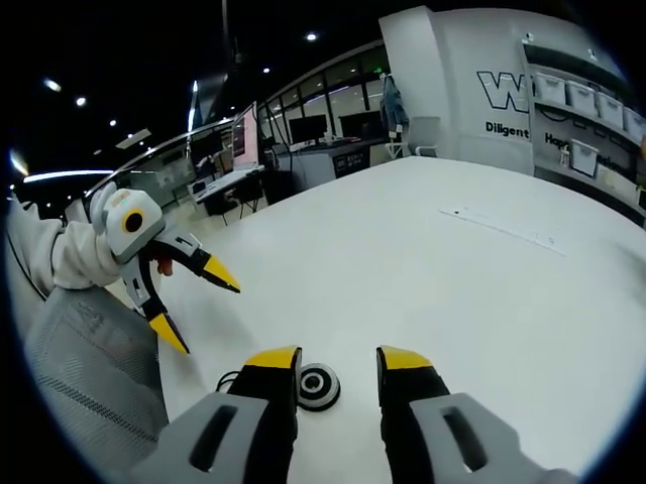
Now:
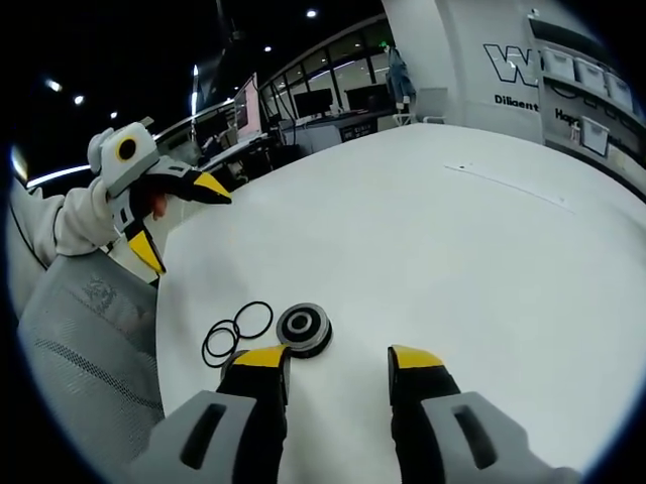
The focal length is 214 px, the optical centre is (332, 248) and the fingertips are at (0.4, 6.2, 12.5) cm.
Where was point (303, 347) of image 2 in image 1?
[315, 404]
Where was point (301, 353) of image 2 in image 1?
[313, 408]
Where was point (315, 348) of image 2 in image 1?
[326, 405]
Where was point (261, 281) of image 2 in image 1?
[264, 327]
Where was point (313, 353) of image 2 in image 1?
[324, 408]
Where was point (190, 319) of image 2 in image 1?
[195, 361]
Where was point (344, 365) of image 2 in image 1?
[351, 417]
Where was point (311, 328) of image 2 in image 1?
[322, 388]
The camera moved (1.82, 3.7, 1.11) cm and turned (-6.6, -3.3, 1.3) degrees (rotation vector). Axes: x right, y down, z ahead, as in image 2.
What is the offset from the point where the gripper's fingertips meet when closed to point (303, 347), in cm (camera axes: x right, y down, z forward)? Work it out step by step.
Same point in image 1: (315, 404)
Lens distortion: significant, but it mostly cancels in the depth
Without the rotation = (315, 404) rotated by (6.6, 3.3, -1.3) degrees = (331, 369)
Disparity in x = 331 − 303 = 28 px
Pixels from centre = 331 − 332 = -1 px
Depth = (focal length × move right − pixels from centre × move ahead) ÷ disparity = (214 × 1.82 − (-1) × 1.11) ÷ 28 = (389.48 − (-1.11)) ÷ 28 = 390.59 ÷ 28 = 13.9 cm
Right of the camera ≈ -2.0 cm
Down from the camera ≈ 7.0 cm
Offset = (right, down, depth) − fingertips = (-2.0, 7.0, 13.9) − (0.4, 6.2, 12.5) = (-2.4, 0.8, 1.4) cm
Would closing now pinch that exact spot? maybe
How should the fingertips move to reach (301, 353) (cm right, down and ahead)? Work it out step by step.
Same point in image 1: (313, 408)
Lens distortion: significant, but it mostly cancels in the depth
Without the rotation = (313, 408) rotated by (6.6, 3.3, -1.3) degrees = (329, 372)
Disparity in x = 329 − 301 = 28 px
Pixels from centre = 329 − 332 = -3 px
Depth = (focal length × move right − pixels from centre × move ahead) ÷ disparity = (214 × 1.82 − (-3) × 1.11) ÷ 28 = (389.48 − (-3.33)) ÷ 28 = 392.81 ÷ 28 = 14.0 cm
Right of the camera ≈ -2.2 cm
Down from the camera ≈ 7.6 cm
Offset = (right, down, depth) − fingertips = (-2.2, 7.6, 14.0) − (0.4, 6.2, 12.5) = (-2.6, 1.4, 1.5) cm
Would closing now pinch that exact spot? maybe
